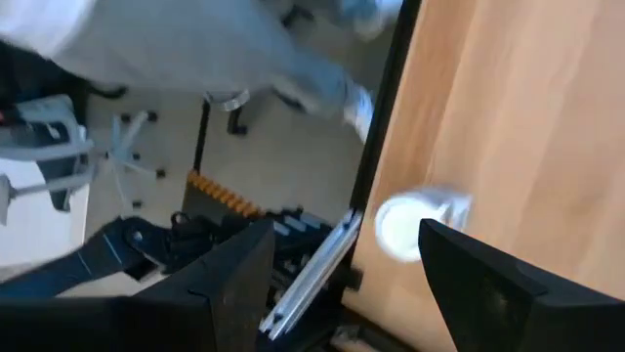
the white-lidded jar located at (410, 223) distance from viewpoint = 21.2 cm
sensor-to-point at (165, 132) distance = 191.1 cm
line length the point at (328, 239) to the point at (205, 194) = 147.5 cm
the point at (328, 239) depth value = 35.4 cm
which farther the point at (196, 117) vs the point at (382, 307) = the point at (196, 117)
